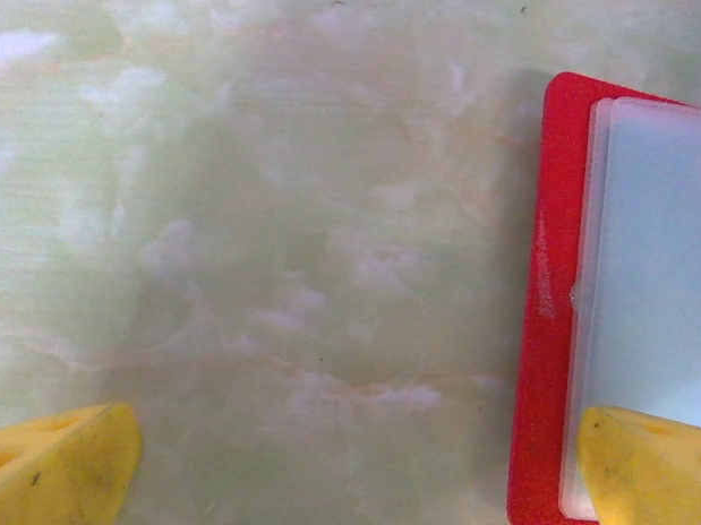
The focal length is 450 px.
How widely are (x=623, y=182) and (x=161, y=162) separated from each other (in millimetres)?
110

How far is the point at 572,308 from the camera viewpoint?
0.341ft

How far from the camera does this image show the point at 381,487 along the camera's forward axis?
10.0 centimetres

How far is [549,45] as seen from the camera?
4.76 inches

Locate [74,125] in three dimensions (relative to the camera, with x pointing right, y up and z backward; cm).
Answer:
(-6.4, 3.2, -10.2)

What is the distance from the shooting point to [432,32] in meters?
0.117

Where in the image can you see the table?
(271, 217)

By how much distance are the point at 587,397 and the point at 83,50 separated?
0.143 meters

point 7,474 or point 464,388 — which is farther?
point 464,388

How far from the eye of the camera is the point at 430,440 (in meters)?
0.103

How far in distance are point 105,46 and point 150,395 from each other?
82 millimetres

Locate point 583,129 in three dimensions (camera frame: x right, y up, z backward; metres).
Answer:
(0.057, 0.033, -0.109)

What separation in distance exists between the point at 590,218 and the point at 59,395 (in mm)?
126

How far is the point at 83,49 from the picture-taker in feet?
0.342

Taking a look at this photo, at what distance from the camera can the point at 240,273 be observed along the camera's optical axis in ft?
0.336

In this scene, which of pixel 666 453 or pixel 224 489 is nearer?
pixel 666 453

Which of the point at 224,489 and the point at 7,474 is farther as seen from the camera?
the point at 224,489

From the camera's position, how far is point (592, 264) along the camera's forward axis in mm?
105
